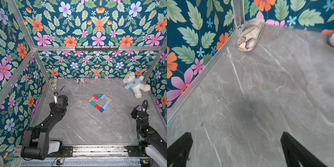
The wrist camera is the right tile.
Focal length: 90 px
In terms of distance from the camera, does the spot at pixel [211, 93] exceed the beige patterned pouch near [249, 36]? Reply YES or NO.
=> NO
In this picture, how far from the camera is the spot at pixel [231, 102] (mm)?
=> About 236 mm
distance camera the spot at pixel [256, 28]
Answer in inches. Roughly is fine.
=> About 14 in
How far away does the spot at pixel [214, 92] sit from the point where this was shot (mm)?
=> About 252 mm
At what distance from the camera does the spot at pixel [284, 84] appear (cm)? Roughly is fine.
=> About 26 cm
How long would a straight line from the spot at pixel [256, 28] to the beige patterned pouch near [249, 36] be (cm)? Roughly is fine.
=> About 5 cm
